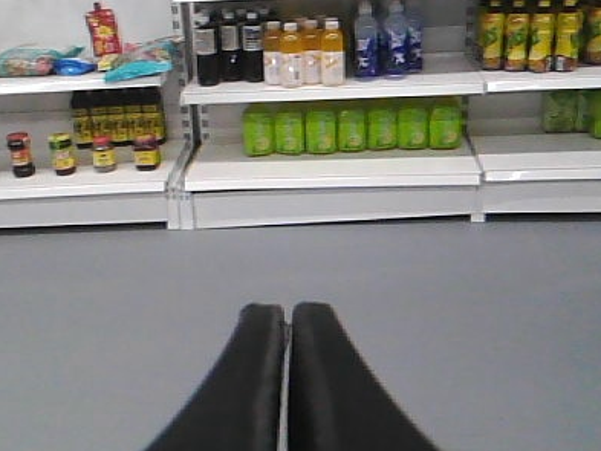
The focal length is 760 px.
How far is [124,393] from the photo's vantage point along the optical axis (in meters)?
1.619

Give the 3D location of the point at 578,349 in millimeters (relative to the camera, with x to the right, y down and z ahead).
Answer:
(608, 270, 1698)

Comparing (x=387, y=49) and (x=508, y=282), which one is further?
(x=387, y=49)

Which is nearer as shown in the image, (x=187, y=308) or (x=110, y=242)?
(x=187, y=308)

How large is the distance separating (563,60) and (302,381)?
2.161 m

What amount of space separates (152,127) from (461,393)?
1247 mm

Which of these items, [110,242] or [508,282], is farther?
[110,242]

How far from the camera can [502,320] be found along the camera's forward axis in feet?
5.899

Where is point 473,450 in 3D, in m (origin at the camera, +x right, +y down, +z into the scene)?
(0.319, 0.416, 1.448)

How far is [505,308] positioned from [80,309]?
1.050 meters

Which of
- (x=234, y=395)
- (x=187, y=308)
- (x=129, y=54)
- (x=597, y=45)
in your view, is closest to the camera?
(x=234, y=395)

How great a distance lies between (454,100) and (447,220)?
377 mm

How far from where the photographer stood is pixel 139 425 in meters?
1.530

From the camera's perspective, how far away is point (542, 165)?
217.4cm

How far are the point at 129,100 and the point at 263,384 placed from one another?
7.471 ft

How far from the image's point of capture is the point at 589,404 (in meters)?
1.534

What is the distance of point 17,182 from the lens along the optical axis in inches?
92.05

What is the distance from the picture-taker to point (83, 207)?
2264 millimetres

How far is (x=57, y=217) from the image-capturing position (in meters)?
2.286

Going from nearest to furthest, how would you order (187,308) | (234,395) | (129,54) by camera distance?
(234,395)
(187,308)
(129,54)

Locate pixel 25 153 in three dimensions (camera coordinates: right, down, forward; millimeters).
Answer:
(-862, -225, 2346)

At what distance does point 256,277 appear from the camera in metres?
2.015

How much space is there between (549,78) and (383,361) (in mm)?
935
